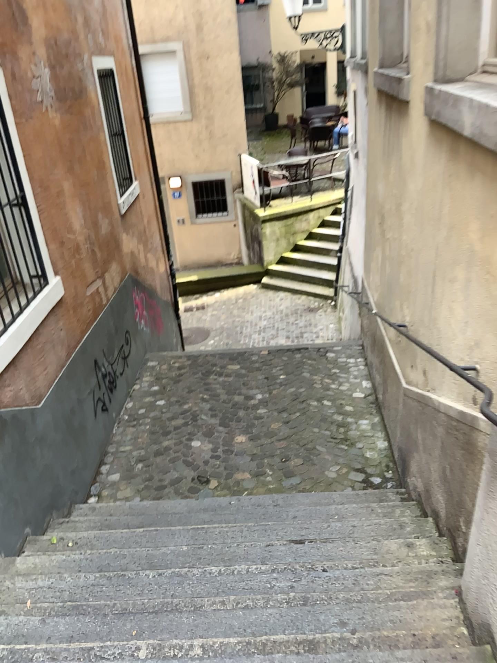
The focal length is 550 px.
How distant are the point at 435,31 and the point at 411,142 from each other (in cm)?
63

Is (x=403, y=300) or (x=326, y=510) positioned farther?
(x=403, y=300)

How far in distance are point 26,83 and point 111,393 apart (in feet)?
8.47

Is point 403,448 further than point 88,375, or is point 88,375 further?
point 88,375

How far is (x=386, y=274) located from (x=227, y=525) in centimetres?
232

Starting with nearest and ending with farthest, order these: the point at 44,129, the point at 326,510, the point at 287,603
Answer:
the point at 287,603, the point at 326,510, the point at 44,129

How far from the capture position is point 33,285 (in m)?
3.61

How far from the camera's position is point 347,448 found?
4398 millimetres

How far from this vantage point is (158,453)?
4.56m

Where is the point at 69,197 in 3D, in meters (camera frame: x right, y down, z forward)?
(-1.37, -0.99, 4.28)

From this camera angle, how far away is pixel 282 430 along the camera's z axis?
471cm

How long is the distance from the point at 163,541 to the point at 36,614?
923mm

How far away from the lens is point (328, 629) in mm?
1977

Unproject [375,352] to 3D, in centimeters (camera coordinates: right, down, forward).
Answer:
(114, 25, 492)

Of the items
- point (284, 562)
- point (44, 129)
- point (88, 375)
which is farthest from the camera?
point (88, 375)

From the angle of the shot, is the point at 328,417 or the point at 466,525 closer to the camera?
the point at 466,525

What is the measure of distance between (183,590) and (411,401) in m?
1.78

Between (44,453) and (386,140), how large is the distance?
10.8ft

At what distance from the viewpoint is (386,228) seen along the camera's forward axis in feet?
14.2

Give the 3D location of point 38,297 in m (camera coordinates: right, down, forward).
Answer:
(-1.33, -0.17, 3.52)

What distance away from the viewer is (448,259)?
8.40 ft

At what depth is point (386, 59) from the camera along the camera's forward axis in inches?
173

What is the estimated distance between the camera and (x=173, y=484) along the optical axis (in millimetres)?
4141
